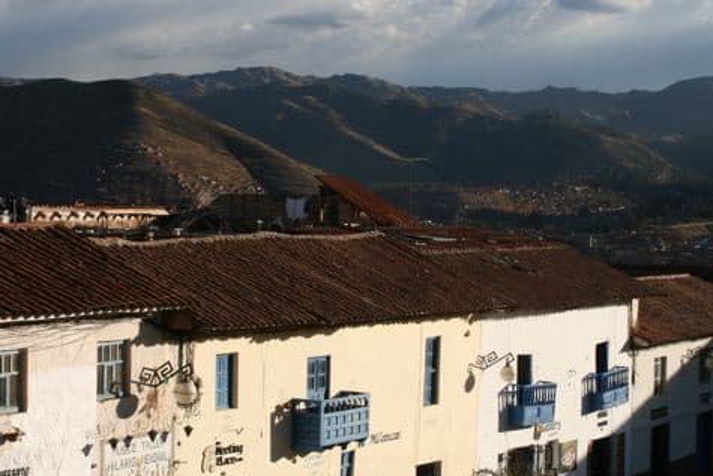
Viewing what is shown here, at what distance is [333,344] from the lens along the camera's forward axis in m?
25.4

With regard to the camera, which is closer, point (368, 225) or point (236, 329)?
point (236, 329)

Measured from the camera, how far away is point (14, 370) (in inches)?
782

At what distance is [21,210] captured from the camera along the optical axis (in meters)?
28.6

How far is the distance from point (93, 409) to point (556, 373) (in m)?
14.0

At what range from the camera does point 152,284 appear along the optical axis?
22344 mm

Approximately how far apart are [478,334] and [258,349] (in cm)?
704

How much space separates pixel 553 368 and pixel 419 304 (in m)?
5.84

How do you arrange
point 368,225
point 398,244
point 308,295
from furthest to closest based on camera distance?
1. point 368,225
2. point 398,244
3. point 308,295

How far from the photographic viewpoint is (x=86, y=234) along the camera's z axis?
81.8 feet

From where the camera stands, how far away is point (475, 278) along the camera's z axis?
31004 millimetres

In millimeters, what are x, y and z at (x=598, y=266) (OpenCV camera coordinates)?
(6404, 756, 37323)

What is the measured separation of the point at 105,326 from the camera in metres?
21.1

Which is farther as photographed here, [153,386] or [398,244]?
[398,244]

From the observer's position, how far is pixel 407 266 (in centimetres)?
3007

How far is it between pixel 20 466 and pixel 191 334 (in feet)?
12.2

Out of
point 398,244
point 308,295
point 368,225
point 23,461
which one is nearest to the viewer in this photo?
point 23,461

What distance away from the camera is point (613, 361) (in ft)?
114

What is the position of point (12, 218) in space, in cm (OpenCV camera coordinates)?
(-675, -38, 2757)

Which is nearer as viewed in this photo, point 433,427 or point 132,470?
point 132,470

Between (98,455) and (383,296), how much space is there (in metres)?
7.82

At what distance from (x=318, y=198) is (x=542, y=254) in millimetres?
11855

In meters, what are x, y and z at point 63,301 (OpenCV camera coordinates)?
(-4.20, 0.91, 20.18)
